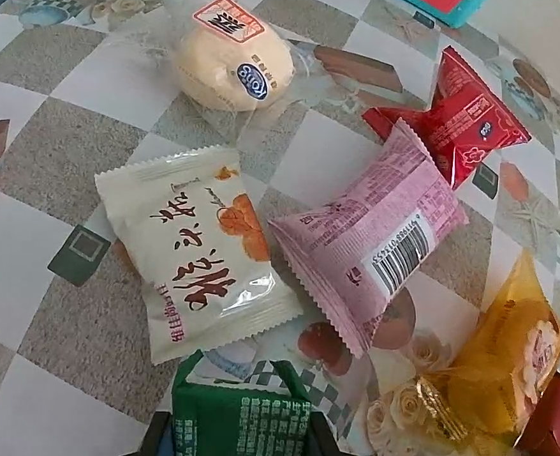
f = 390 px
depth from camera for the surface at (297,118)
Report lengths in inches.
About 8.4 inches.
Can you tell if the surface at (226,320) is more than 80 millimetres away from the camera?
Yes.
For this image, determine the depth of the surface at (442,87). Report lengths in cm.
About 20.6 centimetres.
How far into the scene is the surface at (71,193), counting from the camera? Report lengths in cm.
About 16.5 centimetres.
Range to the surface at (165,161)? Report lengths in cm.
About 16.6 centimetres.
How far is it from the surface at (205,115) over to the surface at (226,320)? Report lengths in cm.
About 11.2 centimetres.
